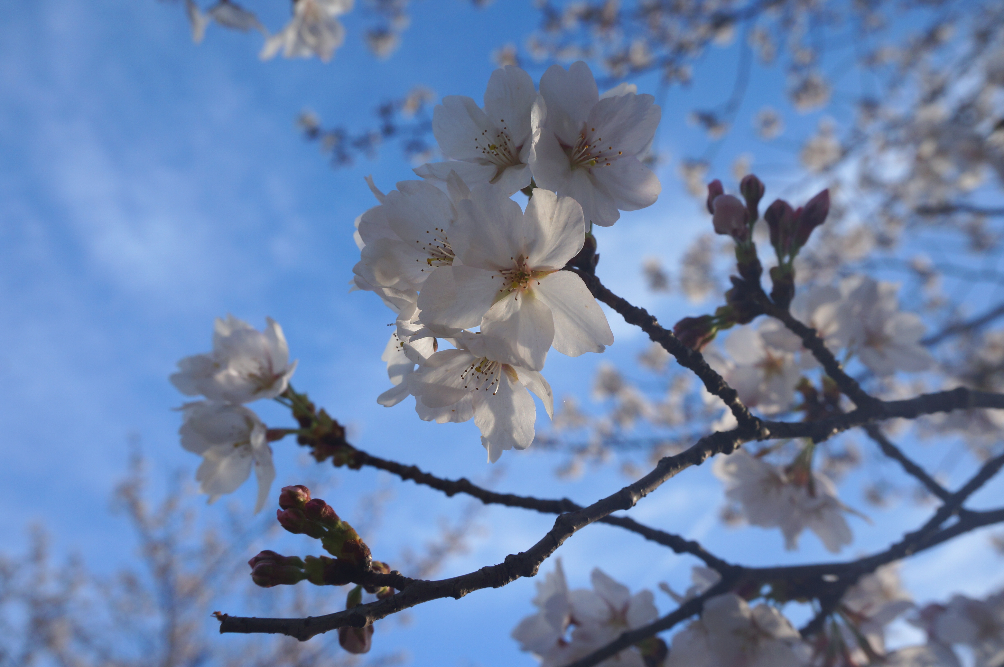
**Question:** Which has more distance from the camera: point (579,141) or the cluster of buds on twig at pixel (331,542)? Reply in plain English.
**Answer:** Farther: point (579,141)

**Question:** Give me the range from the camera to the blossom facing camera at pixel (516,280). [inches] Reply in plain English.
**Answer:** Roughly 5.0 inches from the viewpoint.

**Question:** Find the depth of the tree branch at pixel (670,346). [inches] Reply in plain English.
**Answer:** 5.1 inches or so.

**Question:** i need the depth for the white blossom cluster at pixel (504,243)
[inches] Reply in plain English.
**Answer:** It's roughly 4.8 inches from the lens.

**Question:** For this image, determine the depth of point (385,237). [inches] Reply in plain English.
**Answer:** About 5.1 inches from the camera.

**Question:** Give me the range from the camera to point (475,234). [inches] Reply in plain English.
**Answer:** The camera is 4.7 inches from point (475,234).

